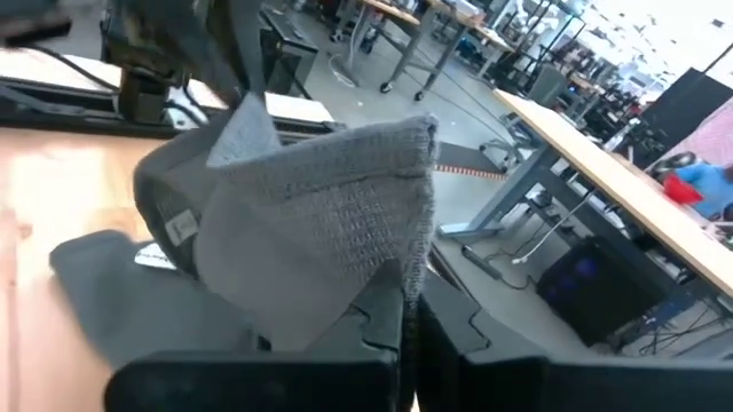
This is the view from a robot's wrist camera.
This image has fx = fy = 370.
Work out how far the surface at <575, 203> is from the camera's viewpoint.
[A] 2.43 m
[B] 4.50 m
A
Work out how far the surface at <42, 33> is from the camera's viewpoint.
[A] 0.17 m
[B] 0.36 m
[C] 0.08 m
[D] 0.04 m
A
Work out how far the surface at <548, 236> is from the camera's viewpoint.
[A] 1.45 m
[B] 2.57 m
B
